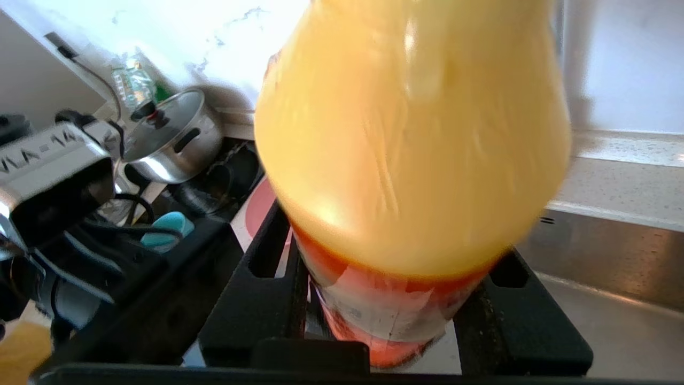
Operator: Where in the image can you see any lid? Don't guess: give "unknown" if it isn't shown.
Robot: <171, 137>
Operator: Is the spot at pixel <643, 18> farther from the camera than the spot at pixel <250, 132>, or is it the other way around?
Robot: spot at pixel <250, 132>
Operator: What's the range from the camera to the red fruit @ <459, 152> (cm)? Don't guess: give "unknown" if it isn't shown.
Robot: unknown
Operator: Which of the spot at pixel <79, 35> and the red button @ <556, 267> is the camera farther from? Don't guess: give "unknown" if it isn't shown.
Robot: unknown
Operator: Tell me the distance between the spot at pixel <657, 179> and the spot at pixel <594, 322>. Give it in cm.
Robot: 24.6
